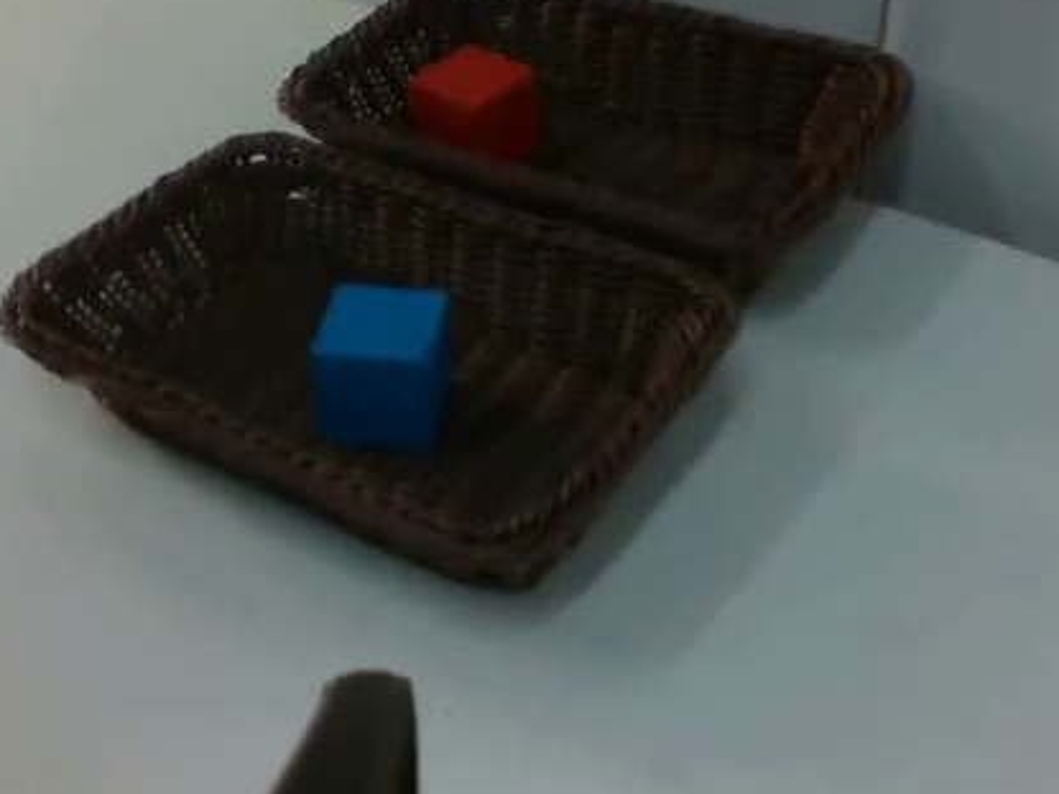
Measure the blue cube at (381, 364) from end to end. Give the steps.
Actual size: about 6.9 cm
Endpoints: (375, 446), (387, 288)
Apparent size = sqrt((387 - 375)^2 + (446 - 288)^2) = 158 px
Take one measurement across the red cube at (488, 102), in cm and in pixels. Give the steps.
Actual size: about 7.1 cm
Endpoints: (414, 81), (542, 117)
Apparent size = sqrt((542 - 414)^2 + (117 - 81)^2) = 133 px
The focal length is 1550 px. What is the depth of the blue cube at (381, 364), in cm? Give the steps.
Distance = focal length * actual size / apparent size = 1550 * 6.9 / 158 = 67.7 cm
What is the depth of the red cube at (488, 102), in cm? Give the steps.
Distance = focal length * actual size / apparent size = 1550 * 7.1 / 133 = 82.7 cm
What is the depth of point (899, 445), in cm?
67.6
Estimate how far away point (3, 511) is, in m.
0.675
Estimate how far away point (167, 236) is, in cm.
75.3
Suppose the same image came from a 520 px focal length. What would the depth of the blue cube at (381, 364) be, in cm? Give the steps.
Distance = focal length * actual size / apparent size = 520 * 6.9 / 158 = 22.7 cm
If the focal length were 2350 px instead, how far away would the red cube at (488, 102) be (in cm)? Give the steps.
Distance = focal length * actual size / apparent size = 2350 * 7.1 / 133 = 125.5 cm
